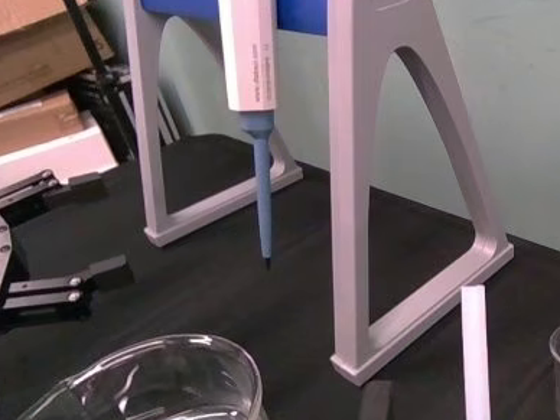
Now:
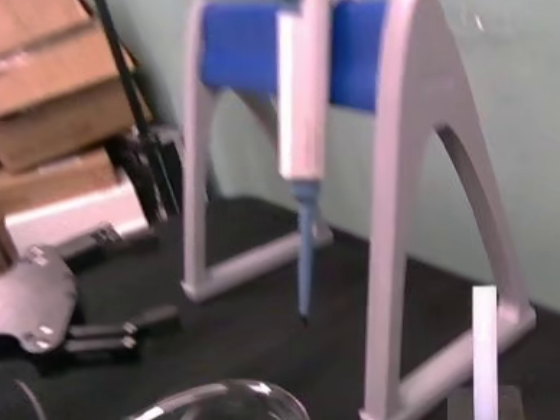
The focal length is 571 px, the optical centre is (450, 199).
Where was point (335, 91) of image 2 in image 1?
[282, 11]
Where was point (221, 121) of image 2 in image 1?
[183, 56]
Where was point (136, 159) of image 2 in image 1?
[101, 101]
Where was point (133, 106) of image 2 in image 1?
[86, 42]
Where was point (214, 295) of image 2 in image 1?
[176, 240]
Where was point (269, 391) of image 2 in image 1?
[213, 344]
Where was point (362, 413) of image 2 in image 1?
[333, 356]
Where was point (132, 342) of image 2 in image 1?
[77, 296]
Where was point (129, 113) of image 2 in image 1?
[83, 51]
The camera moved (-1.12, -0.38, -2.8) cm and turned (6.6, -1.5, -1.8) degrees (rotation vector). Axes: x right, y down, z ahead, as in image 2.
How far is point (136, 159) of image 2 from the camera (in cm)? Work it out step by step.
In image 1: (101, 101)
Lens distortion: small
With the camera's turn undone = (101, 101) rotated by (-6.6, 1.5, 1.8) degrees = (128, 158)
Shift in x = 128 - 136 = -8 px, too small to triangulate
Depth ~ 159.8 cm
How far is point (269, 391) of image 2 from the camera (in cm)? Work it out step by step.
In image 1: (213, 344)
Lens distortion: small
With the camera's turn undone = (213, 344) rotated by (-6.6, 1.5, 1.8) degrees = (217, 407)
Shift in x = 217 - 269 = -52 px
Pixels from centre = 217 - 450 = -233 px
Depth = (focal length * move right - pixels from centre * move ahead) / shift = (571 * (-1.12) - (-233) * (-2.8)) / (-52) = (-639.52 - 652.4) / (-52) = -1291.92 / (-52) = 24.8 cm
